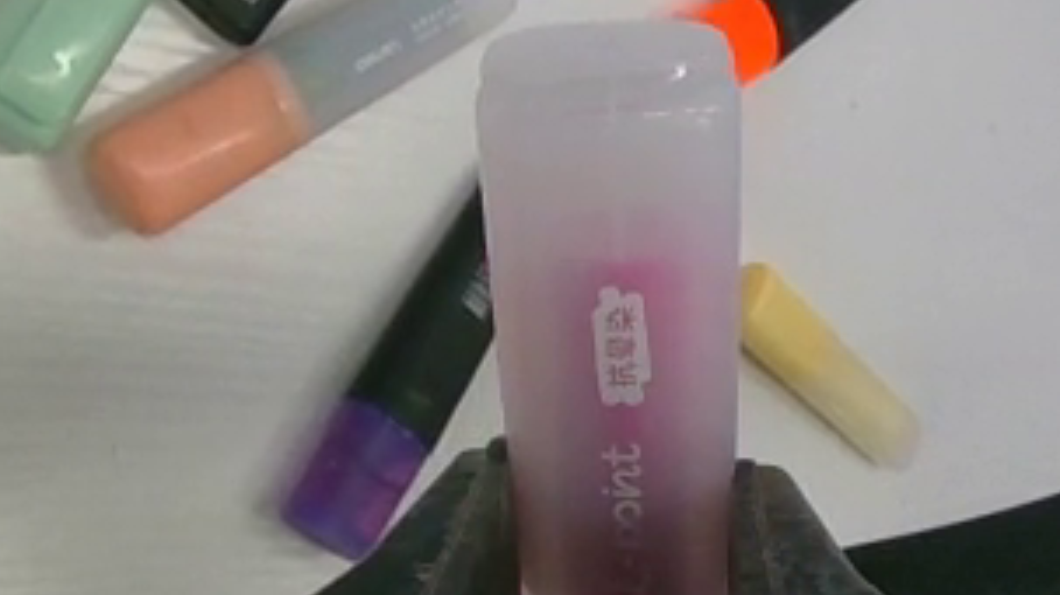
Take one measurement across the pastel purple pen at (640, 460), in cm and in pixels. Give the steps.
Real span ≈ 2.2 cm
Endpoints: (509, 460), (732, 460)
Apparent span = 732 − 509 = 223 px
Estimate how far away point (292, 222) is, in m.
0.316
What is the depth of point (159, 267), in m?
0.294
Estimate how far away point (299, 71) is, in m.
0.297
